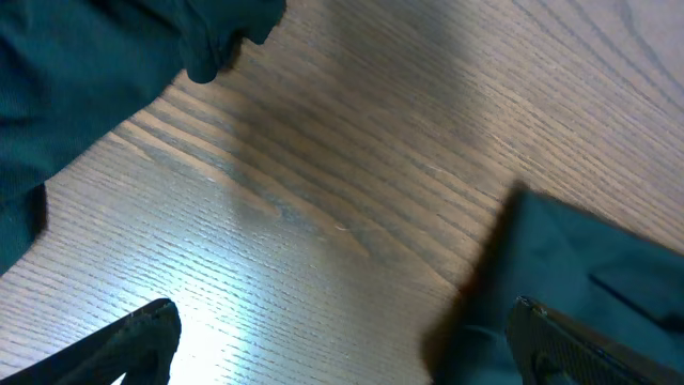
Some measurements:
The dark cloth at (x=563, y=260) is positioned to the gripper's right.
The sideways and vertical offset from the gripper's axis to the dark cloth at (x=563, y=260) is 156 mm to the right and 78 mm down.
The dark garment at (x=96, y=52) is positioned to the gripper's left.
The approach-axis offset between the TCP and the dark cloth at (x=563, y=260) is 128 mm.
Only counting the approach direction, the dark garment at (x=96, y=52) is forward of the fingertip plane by 106 mm.
